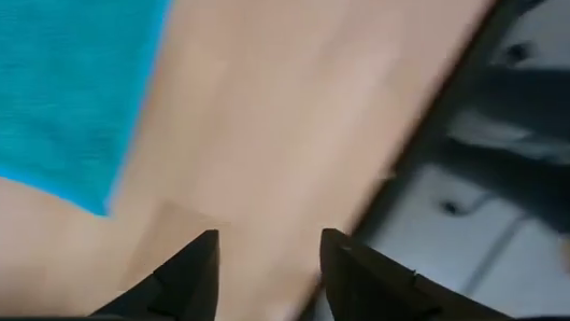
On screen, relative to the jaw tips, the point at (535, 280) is lower.
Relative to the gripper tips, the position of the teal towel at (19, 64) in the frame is higher.
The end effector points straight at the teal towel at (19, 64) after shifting 11.3 cm left and 5.4 cm up.
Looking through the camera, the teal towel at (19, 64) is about 16.5 cm away.
